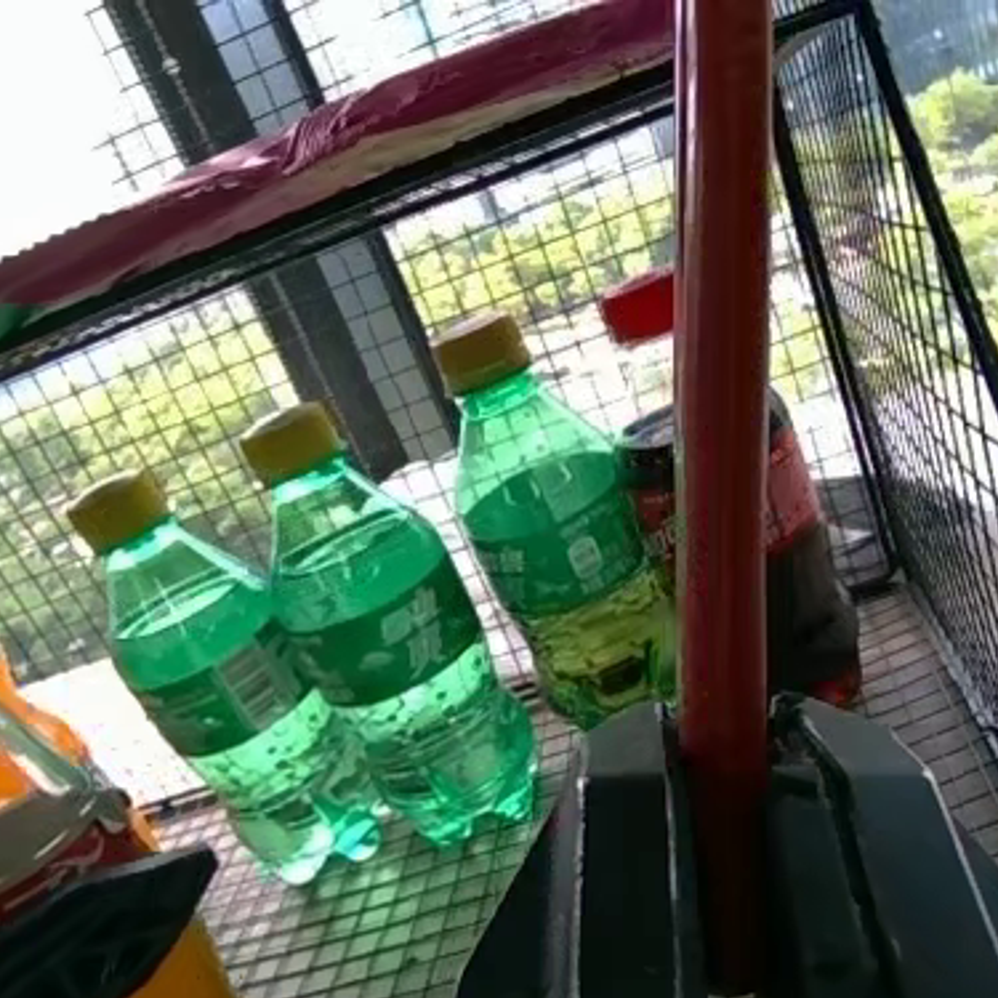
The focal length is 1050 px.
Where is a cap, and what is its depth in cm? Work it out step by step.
Location: (477, 352)
Endpoints: (441, 366), (521, 336)
Apparent span = sqrt((521 - 441)^2 + (366 - 336)^2) = 85 px
Real span ≈ 2.8 cm
Depth = focal length * real span / apparent span = 1050 * 2.8 / 85 = 34.6 cm
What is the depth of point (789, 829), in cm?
7.5
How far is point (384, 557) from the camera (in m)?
0.337
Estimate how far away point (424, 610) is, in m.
0.344
